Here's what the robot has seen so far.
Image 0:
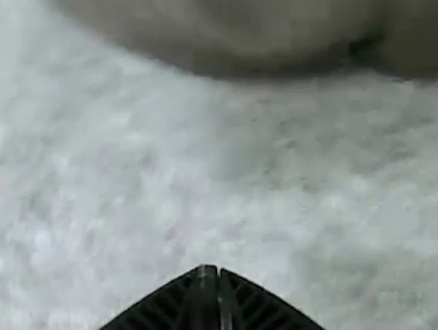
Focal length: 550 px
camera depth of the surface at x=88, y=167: 15.5 centimeters.
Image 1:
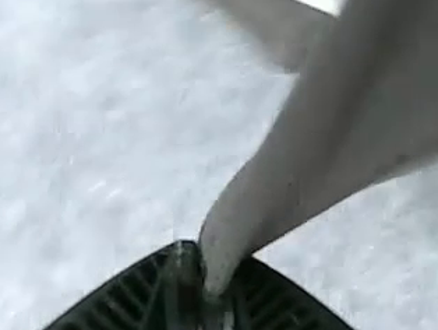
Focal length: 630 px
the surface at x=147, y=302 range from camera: 11.4 centimeters.
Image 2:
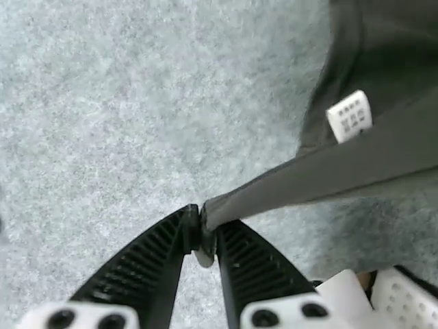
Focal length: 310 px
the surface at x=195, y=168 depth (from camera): 22.6 centimeters.
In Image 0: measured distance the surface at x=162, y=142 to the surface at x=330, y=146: 4.5 centimeters.
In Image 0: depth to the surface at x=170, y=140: 14.9 centimeters.
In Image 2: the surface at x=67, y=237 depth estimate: 26.1 centimeters.
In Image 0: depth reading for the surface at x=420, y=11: 13.1 centimeters.
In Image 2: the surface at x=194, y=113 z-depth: 21.8 centimeters.
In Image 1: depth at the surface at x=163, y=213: 24.0 centimeters.
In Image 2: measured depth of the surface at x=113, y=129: 23.3 centimeters.
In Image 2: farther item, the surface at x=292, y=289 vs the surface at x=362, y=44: The surface at x=362, y=44.
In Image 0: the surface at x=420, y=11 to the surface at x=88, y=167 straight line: 9.5 centimeters.
